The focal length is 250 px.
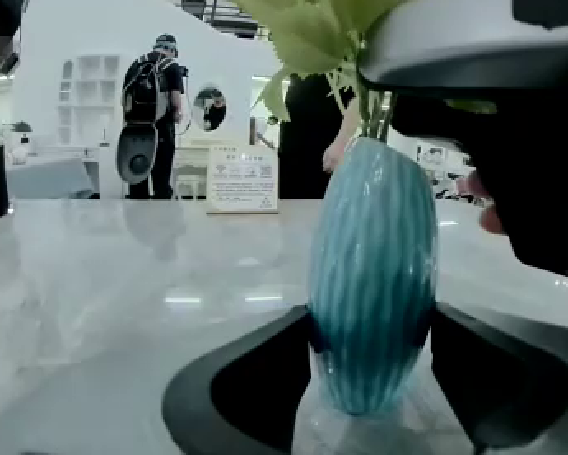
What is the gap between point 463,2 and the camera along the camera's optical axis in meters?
0.042

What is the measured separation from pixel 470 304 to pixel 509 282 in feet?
0.233

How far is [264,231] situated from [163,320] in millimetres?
199

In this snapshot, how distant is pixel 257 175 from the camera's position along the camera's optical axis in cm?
44.0

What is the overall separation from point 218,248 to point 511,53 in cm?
31.1

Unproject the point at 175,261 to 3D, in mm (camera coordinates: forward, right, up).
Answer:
(275, -115, -37)

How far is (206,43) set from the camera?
9.722ft

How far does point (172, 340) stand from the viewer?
6.57 inches

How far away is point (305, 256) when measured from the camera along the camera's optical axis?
0.287m

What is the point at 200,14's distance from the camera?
4.035m

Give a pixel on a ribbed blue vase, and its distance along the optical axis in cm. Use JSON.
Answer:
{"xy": [372, 279], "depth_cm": 6.4}

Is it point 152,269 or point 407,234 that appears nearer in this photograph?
point 407,234

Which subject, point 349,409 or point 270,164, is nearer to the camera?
point 349,409

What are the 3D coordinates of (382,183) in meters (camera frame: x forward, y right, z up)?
(0.060, 0.025, 0.011)

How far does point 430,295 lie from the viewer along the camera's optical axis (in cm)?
7.1

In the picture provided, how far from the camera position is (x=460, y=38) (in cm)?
4.6

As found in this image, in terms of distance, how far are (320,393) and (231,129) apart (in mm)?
3517

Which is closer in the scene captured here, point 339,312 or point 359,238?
point 359,238
